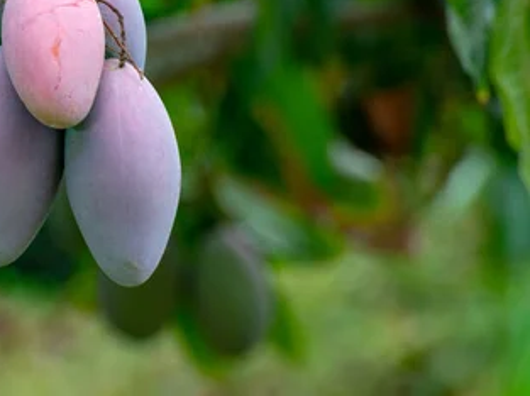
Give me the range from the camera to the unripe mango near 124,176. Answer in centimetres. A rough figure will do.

Close to 107 cm.

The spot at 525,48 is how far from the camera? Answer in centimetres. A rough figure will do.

Maybe 160 cm.

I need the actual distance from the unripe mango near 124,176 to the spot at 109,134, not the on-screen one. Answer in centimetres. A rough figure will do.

They're about 2 cm apart.

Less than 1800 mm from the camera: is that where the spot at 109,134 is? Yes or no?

Yes

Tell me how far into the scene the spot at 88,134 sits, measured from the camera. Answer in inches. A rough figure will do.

Somewhere near 42 in.

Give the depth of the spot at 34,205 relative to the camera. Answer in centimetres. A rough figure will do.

109 cm.

